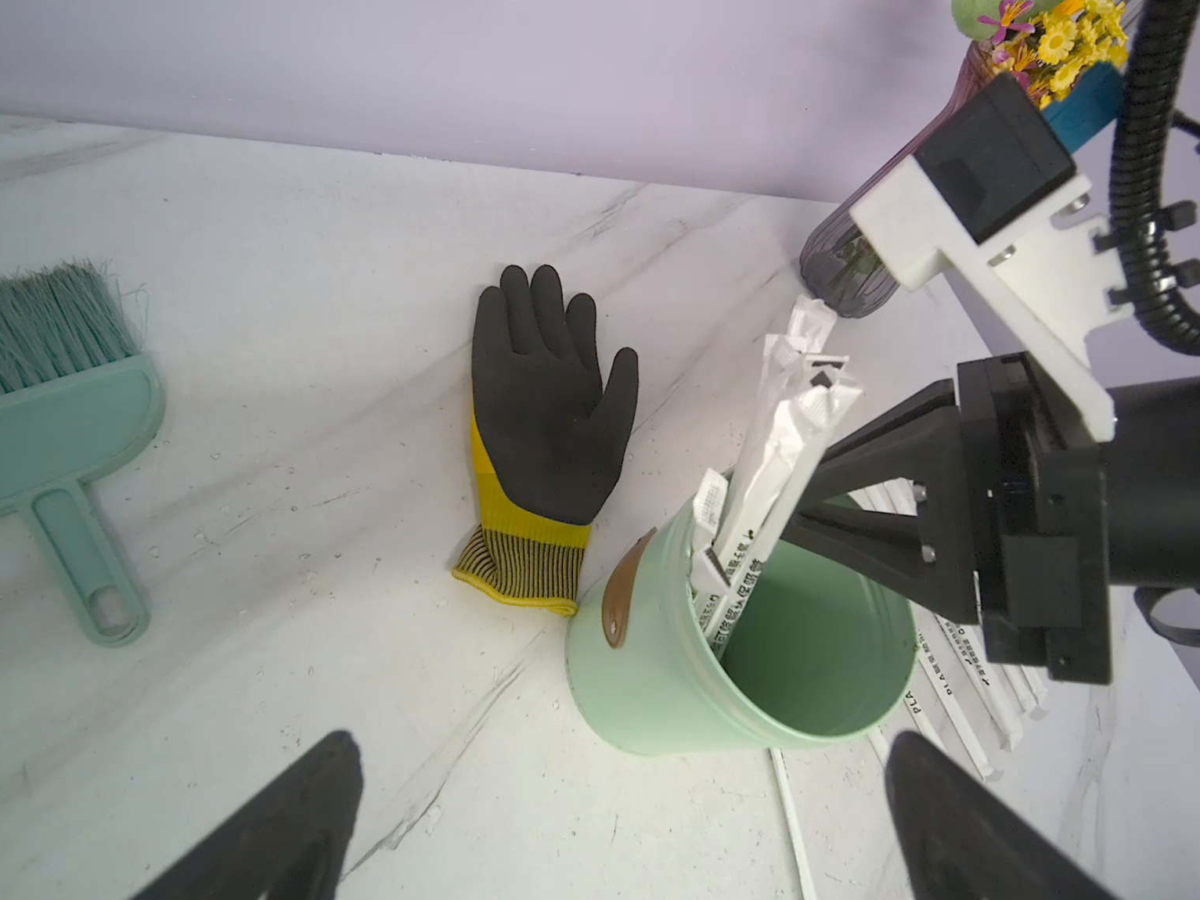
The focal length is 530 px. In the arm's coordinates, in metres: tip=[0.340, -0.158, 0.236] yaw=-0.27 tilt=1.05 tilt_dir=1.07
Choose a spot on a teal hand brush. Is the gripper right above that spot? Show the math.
Teal hand brush: at (12, 438)
Going straight down, the gripper lands at: (474, 785)
Error right in the image ≈ -0.237 m
Error up in the image ≈ 0.132 m
Image right, in the arm's axes = (cos(yaw), sin(yaw)) = (cos(-0.27), sin(-0.27)) = (0.964, -0.267)
Image up, in the arm's axes = (-sin(yaw), cos(yaw)) = (0.267, 0.964)
Move = error right · image right + error up · image up = -0.237 · (0.964, -0.267) + 0.132 · (0.267, 0.964) = (-0.193, 0.191) m
Goal = tip + move = (0.340, -0.158) + (-0.193, 0.191) = (0.147, 0.033) m
Distance to move = √((-0.193)² + 0.191²) = 0.272 m
Lined up (within 0.02 m)? 0.272 ≥ 0.02, so no
